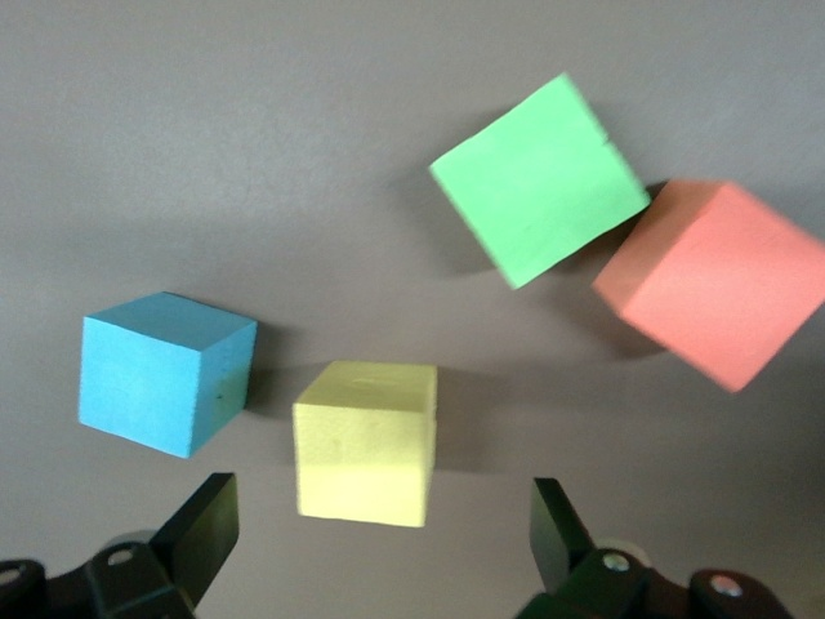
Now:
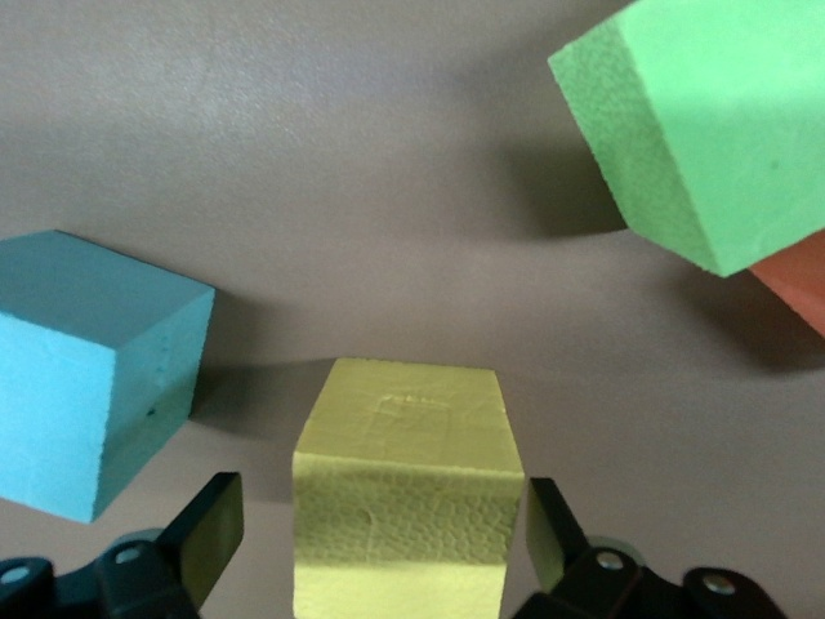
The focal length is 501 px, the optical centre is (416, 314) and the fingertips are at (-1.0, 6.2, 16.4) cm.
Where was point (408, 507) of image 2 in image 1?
[361, 435]
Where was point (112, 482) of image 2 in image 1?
[200, 434]
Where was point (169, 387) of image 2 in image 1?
[231, 380]
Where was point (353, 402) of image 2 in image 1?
[336, 382]
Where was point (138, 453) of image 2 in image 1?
[214, 421]
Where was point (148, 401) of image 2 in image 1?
[219, 387]
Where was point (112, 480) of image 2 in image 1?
[200, 432]
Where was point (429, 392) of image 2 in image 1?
[386, 377]
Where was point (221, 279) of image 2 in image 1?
[260, 315]
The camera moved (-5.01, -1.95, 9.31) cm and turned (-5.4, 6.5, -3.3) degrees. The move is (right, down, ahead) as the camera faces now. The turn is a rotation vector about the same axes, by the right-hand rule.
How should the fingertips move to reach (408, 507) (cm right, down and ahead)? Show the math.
Match in image 1: (361, 435)
Lens distortion: small
With the camera's turn undone = (361, 435) rotated by (5.4, -6.5, 3.3) degrees = (298, 383)
Shift in y = 383 - 507 = -124 px
Pixels from centre = 383 - 314 = 69 px
Depth = (focal length × move down - pixels from centre × move ahead) / shift = (501 × (-1.95) - 69 × 9.31) / (-124) = (-976.95 - 642.39) / (-124) = -1619.34 / (-124) = 13.1 cm
Right of the camera = (x - centre x) × depth / focal length = (408 - 416) × 13.1 / 501 = -0.2 cm
Down from the camera = (y - centre y) × depth / focal length = (507 - 314) × 13.1 / 501 = 5.0 cm
Offset = (right, down, depth) - fingertips = (-0.2, 5.0, 13.1) - (-1.0, 6.2, 16.4) = (0.8, -1.2, -3.3) cm
If I closed now, would that point be between the fingertips? maybe
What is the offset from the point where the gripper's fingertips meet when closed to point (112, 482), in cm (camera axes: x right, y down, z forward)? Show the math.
Match in image 1: (200, 434)
Lens distortion: small
With the camera's turn undone = (200, 434) rotated by (5.4, -6.5, 3.3) degrees = (128, 376)
Shift in y = 376 - 482 = -106 px
Pixels from centre = 376 - 314 = 62 px
Depth = (focal length × move down - pixels from centre × move ahead) / shift = (501 × (-1.95) - 62 × 9.31) / (-106) = (-976.95 - 577.22) / (-106) = -1554.17 / (-106) = 14.7 cm
Right of the camera ≈ -9.1 cm
Down from the camera ≈ 5.0 cm
Offset = (right, down, depth) - fingertips = (-9.1, 5.0, 14.7) - (-1.0, 6.2, 16.4) = (-8.1, -1.2, -1.7) cm
If I closed now, would that point be between the fingertips? no
